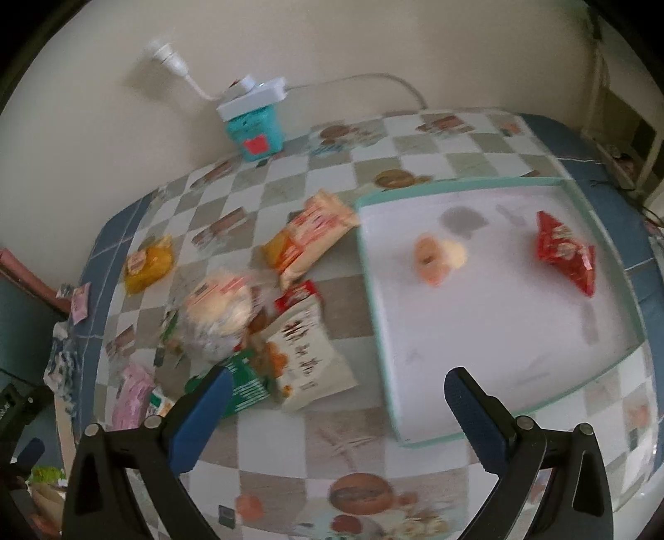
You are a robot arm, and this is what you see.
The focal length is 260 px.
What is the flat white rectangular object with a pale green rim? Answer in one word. Tray
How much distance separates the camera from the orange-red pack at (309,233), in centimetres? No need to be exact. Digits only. 23
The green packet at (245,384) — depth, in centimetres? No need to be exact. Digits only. 19
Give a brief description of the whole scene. A table with a patterned cloth stands against a pale wall, with assorted colourful packages gathered on its left side. On the right is a white tray with a green rim, holding a red packet and a small peach-coloured item. Two dark gripper fingers reach in from the bottom of the view.
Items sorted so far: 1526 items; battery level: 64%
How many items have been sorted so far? 1526 items
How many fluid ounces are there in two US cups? There are 16 US fluid ounces in two US cups.
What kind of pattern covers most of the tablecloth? It has a checkered pattern of pale and grey-beige squares.
